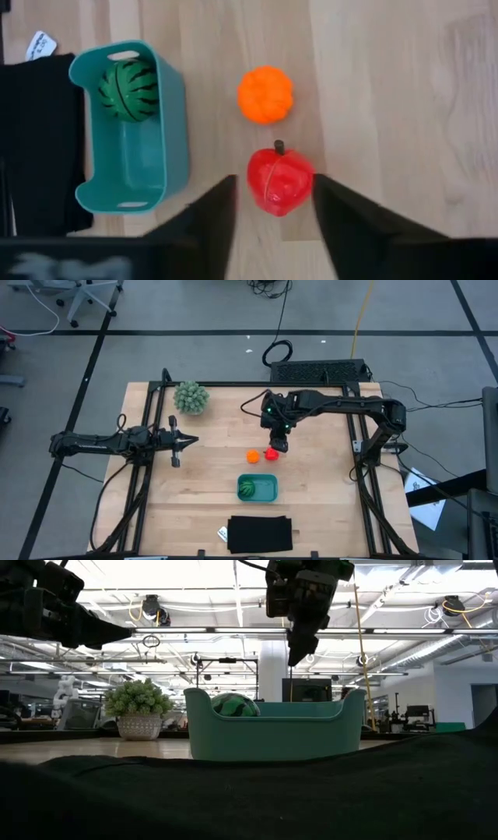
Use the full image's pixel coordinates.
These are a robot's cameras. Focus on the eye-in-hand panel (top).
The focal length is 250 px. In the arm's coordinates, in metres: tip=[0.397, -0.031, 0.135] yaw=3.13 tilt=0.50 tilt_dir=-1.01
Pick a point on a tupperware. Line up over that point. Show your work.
Tupperware: pixel (175, 132)
Where the gripper would land: (296, 171)
Error right in the image: about -0.116 m
Error up in the image: about 0.034 m
Image right, in the arm's axes = (cos(yaw), sin(yaw)) = (cos(3.13), sin(3.13)) = (-1.000, 0.012)
Image up, in the arm's axes = (-sin(yaw), cos(yaw)) = (-0.012, -1.000)
Move = error right * image right + error up * image up = -0.116 * (-1.000, 0.012) + 0.034 * (-0.012, -1.000) = (0.116, -0.035) m
New position = tip + move = (0.397, -0.031) + (0.116, -0.035) = (0.513, -0.066) m
Length of the move = sqrt(0.116^2 + (-0.035)^2) = 0.121 m
Lined up to begin with (within 0.02 m)? 0.121 >= 0.02, so no
